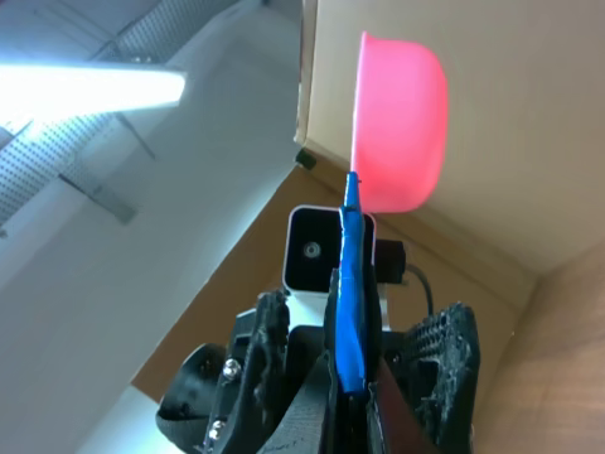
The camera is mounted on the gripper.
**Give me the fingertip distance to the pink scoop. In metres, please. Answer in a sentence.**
Right now, the pink scoop is 0.089 m from the gripper tips.

